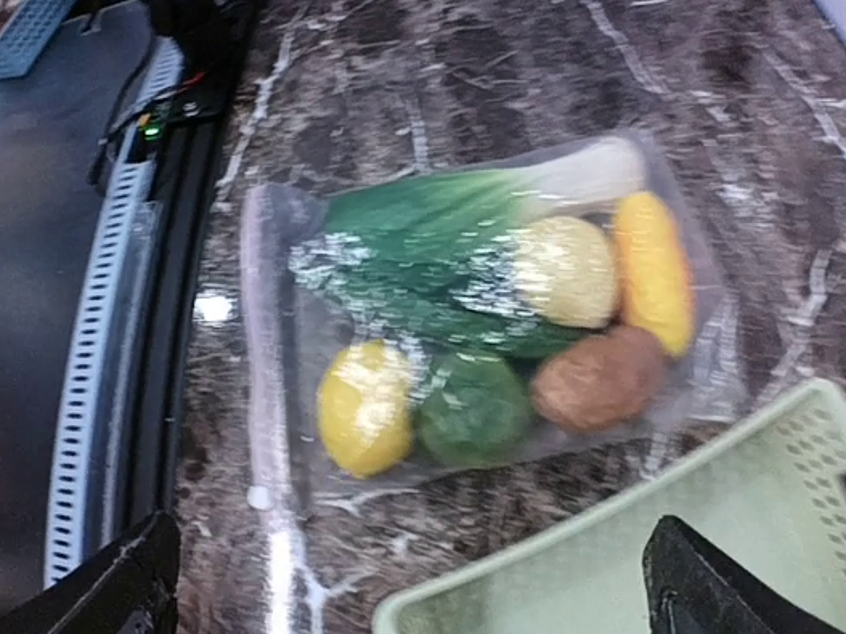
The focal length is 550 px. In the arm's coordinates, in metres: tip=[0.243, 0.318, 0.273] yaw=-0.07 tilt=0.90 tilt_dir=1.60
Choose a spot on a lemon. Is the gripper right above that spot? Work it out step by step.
Lemon: at (368, 382)
Going straight down, the gripper lands at: (463, 533)
Offset right in the image ≈ -0.052 m
Offset up in the image ≈ 0.090 m
Image right, in the arm's axes = (cos(yaw), sin(yaw)) = (cos(-0.07), sin(-0.07)) = (0.998, -0.070)
Image up, in the arm's axes = (-sin(yaw), cos(yaw)) = (0.070, 0.998)
Move = offset right × image right + offset up × image up = -0.052 × (0.998, -0.070) + 0.090 × (0.070, 0.998) = (-0.046, 0.093) m
New position = tip + move = (0.243, 0.318) + (-0.046, 0.093) = (0.197, 0.411) m
Length of the move = √((-0.046)² + 0.093²) = 0.104 m
Lined up (within 0.02 m)? 0.104 ≥ 0.02, so no
